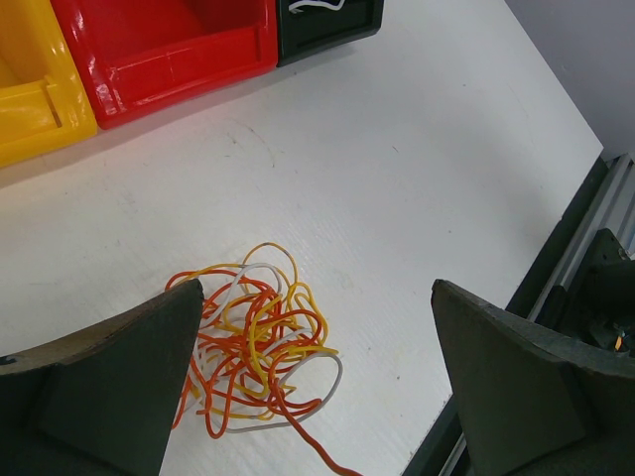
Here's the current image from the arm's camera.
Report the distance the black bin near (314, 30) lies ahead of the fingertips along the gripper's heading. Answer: approximately 0.190 metres
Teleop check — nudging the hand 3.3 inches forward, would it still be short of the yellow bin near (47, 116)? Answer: no
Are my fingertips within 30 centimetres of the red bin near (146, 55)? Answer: yes
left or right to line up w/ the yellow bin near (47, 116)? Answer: left
